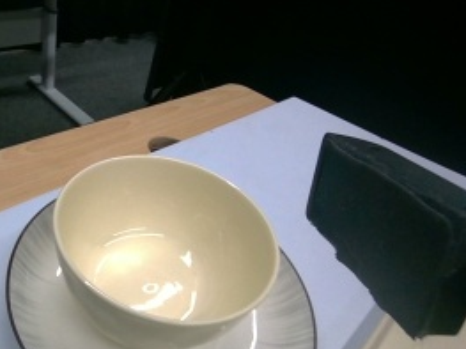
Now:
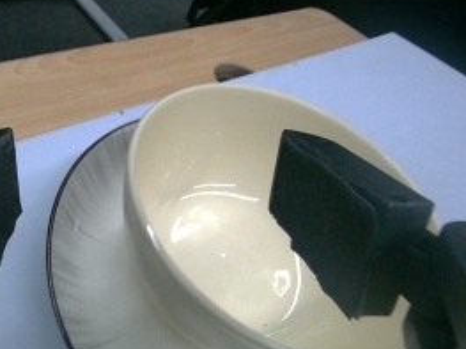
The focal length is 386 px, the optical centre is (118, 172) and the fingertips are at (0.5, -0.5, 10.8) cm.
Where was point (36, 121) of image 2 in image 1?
[1, 200]
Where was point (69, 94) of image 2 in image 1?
[28, 176]
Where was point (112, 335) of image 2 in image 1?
[60, 347]
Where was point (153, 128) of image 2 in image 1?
[75, 191]
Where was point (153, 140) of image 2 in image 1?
[77, 200]
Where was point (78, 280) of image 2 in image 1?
[34, 311]
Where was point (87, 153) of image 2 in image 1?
[36, 217]
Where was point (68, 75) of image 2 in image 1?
[26, 161]
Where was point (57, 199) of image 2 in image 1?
[13, 254]
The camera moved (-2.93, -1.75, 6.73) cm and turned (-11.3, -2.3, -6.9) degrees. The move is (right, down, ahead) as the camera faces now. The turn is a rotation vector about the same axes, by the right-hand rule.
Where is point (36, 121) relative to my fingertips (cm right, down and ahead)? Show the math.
Same point in image 1: (1, 200)
Lens distortion: small
With the camera's turn undone = (1, 200) rotated by (11.3, 2.3, 6.9) degrees = (19, 110)
Disparity in x = 19 - 36 = -17 px
Pixels from centre = 19 - 118 = -99 px
Depth = (focal length · move right - pixels from centre · move ahead) / disparity = (386 · (-2.93) - (-99) · 6.73) / (-17) = (-1130.98 - (-666.27)) / (-17) = -464.71 / (-17) = 27.3 cm
Right of the camera = (x - centre x) · depth / focal length = (36 - 118) · 27.3 / 386 = -5.8 cm
Down from the camera = (y - centre y) · depth / focal length = (121 - 172) · 27.3 / 386 = -3.6 cm
From the fingertips = (right, down, depth) - fingertips = (-5.8, -3.6, 27.3) - (0.5, -0.5, 10.8) = (-6.3, -3.1, 16.5) cm
Between the fingers? no
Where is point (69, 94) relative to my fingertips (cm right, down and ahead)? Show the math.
Same point in image 1: (28, 176)
Lens distortion: small
With the camera's turn undone = (28, 176) rotated by (11.3, 2.3, 6.9) degrees = (47, 89)
Disparity in x = 47 - 69 = -22 px
Pixels from centre = 47 - 118 = -71 px
Depth = (focal length · move right - pixels from centre · move ahead) / disparity = (386 · (-2.93) - (-71) · 6.73) / (-22) = (-1130.98 - (-477.83)) / (-22) = -653.15 / (-22) = 29.7 cm
Right of the camera = (x - centre x) · depth / focal length = (69 - 118) · 29.7 / 386 = -3.8 cm
Down from the camera = (y - centre y) · depth / focal length = (94 - 172) · 29.7 / 386 = -6.0 cm
From the fingertips = (right, down, depth) - fingertips = (-3.8, -6.0, 29.7) - (0.5, -0.5, 10.8) = (-4.3, -5.5, 18.9) cm
Between the fingers? no
